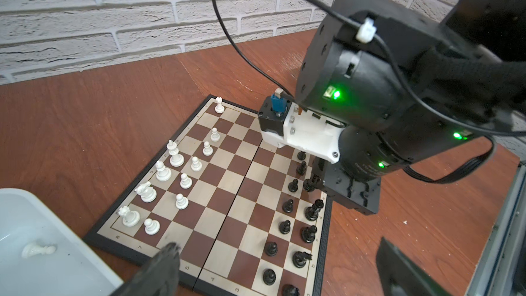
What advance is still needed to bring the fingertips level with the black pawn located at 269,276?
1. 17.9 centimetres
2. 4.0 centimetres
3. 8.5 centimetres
3.
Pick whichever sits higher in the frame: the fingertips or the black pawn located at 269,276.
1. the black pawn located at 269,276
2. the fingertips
2.
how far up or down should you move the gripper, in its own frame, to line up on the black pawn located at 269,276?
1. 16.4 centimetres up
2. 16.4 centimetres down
2.
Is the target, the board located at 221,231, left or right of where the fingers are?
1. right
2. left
2.
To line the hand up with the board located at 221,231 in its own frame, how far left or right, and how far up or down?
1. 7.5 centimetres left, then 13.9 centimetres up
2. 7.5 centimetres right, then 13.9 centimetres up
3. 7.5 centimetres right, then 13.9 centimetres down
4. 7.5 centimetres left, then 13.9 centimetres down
4.
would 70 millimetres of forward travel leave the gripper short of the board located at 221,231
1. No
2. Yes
2.
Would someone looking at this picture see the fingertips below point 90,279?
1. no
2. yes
1.
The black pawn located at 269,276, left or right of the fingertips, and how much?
1.0 centimetres left
